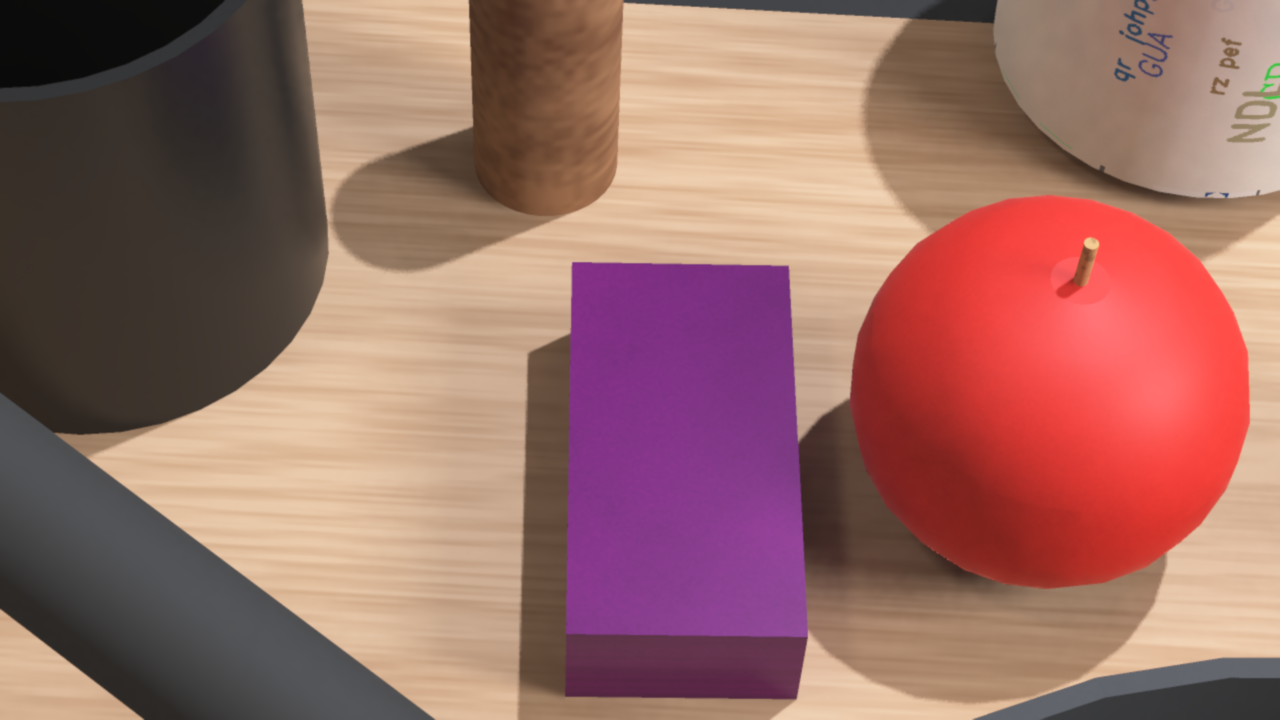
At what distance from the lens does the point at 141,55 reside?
50.6cm

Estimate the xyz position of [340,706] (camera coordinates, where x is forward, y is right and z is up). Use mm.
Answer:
(296, -37, -42)

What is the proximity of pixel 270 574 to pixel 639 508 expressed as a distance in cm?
7.2

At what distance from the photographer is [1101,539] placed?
0.41 m

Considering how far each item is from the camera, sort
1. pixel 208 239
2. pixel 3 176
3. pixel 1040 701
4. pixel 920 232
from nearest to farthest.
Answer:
pixel 1040 701, pixel 3 176, pixel 208 239, pixel 920 232

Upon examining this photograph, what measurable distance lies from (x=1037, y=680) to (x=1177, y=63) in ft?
0.41

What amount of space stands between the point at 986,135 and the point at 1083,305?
4.58 inches

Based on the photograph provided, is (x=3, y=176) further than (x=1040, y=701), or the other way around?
(x=3, y=176)

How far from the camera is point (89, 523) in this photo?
0.30 meters

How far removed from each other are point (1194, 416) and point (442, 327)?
0.504 ft

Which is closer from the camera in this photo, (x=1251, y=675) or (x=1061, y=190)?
(x=1251, y=675)

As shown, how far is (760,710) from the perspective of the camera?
1.432 ft

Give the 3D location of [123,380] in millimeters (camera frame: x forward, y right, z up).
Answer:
(454, -97, -4)

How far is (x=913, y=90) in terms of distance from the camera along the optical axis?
1.726ft

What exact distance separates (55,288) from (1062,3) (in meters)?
0.20

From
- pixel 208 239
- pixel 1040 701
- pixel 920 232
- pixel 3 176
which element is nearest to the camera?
pixel 1040 701

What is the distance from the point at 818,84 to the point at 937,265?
11.2 centimetres

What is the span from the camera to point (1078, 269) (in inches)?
16.11

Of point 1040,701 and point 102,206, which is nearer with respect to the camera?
point 1040,701

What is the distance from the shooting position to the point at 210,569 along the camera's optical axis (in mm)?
304

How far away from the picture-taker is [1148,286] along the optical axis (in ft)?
1.36

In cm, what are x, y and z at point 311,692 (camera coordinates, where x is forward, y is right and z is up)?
(29.6, -4.0, -4.1)

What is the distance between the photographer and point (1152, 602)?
452 mm
